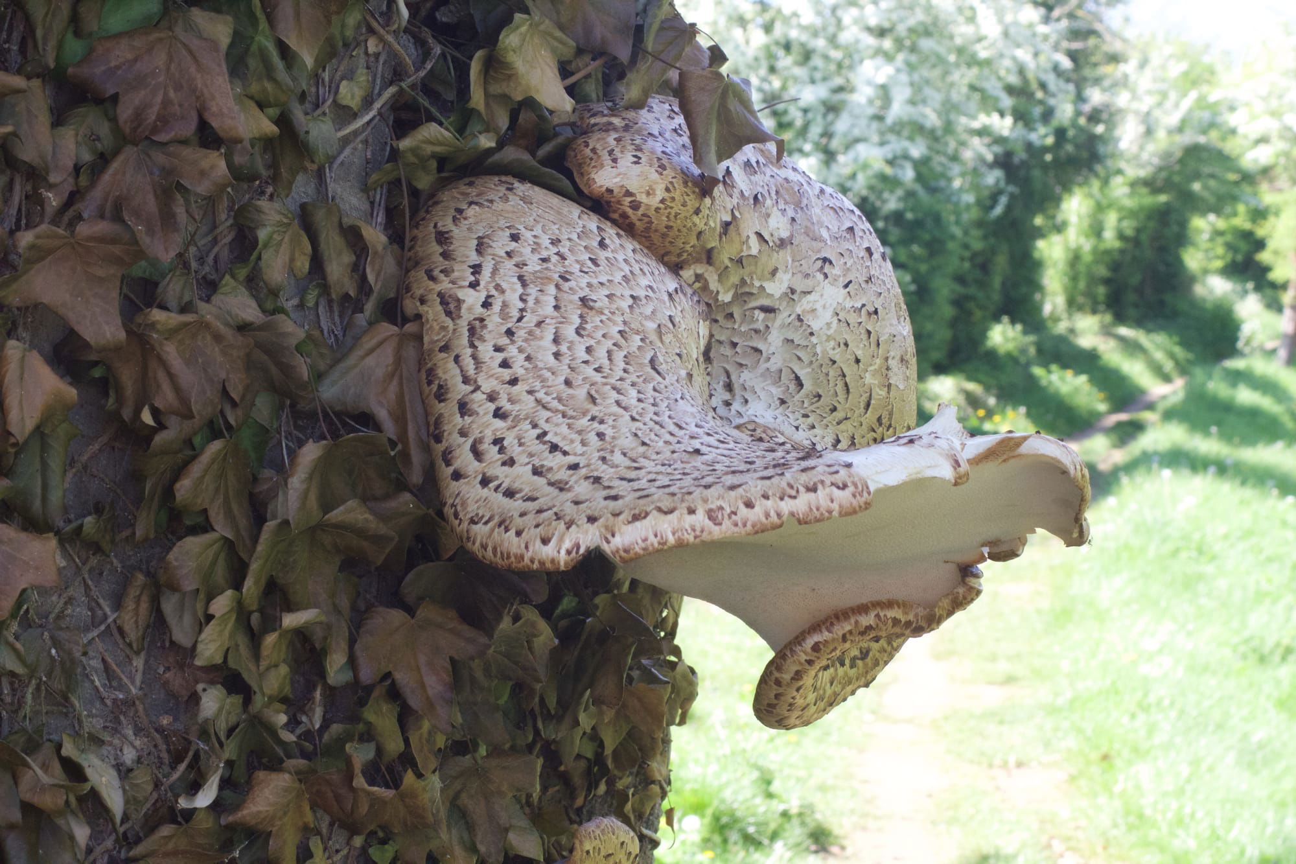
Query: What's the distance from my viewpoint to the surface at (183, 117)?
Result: It's roughly 66.9 cm from the lens.
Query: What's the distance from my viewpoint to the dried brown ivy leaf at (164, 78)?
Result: It's roughly 66.5 cm from the lens.
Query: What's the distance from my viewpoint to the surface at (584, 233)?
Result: It's roughly 78.7 cm from the lens.
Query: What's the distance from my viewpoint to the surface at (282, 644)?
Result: It's roughly 71.9 cm from the lens.
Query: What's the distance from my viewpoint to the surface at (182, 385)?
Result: It's roughly 68.3 cm from the lens.
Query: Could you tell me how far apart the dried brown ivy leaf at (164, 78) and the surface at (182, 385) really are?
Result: My estimate is 12.0 cm.
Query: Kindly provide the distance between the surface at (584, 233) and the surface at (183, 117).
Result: It's about 19.5 cm.
